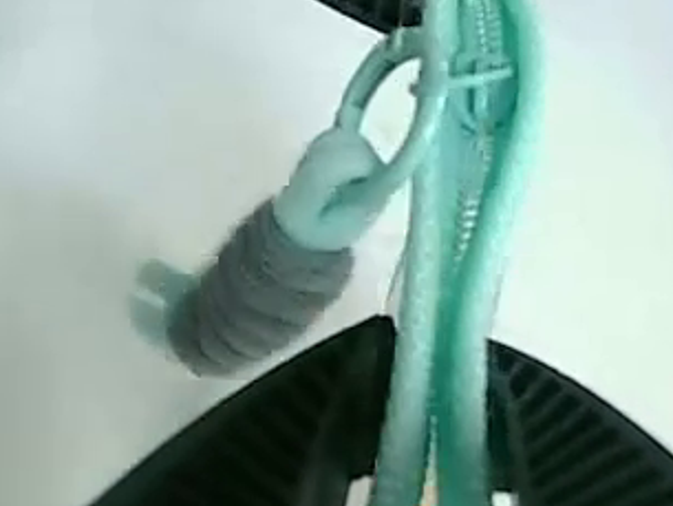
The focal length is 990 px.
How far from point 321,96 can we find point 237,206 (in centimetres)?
7.1

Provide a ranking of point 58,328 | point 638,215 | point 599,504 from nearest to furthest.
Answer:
1. point 599,504
2. point 58,328
3. point 638,215

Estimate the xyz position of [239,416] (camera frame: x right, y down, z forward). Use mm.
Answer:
(-11, 19, 119)

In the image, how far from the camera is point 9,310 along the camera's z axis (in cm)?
32.7

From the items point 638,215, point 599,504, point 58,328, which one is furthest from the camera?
point 638,215

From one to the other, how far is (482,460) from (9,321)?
9.41 inches

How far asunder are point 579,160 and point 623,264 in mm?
58

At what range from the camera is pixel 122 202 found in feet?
1.18

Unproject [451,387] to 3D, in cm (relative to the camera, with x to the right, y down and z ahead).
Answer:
(1.4, 1.7, 12.3)

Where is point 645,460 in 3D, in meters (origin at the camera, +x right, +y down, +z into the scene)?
(0.033, 0.022, 0.105)

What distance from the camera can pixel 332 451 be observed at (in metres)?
0.12

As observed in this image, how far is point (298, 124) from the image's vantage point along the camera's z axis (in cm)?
41.3

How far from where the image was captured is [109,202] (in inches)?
14.02

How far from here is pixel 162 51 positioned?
1.279ft

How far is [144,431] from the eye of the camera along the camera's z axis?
33.6cm

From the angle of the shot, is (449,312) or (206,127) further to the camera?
(206,127)

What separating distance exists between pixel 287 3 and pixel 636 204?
21.5cm

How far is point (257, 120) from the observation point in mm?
403

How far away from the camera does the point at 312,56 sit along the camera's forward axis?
43.0 centimetres

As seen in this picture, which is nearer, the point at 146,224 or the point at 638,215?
the point at 146,224

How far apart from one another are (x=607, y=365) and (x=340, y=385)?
361 mm

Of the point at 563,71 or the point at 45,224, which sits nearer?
the point at 45,224

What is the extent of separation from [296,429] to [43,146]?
0.26m
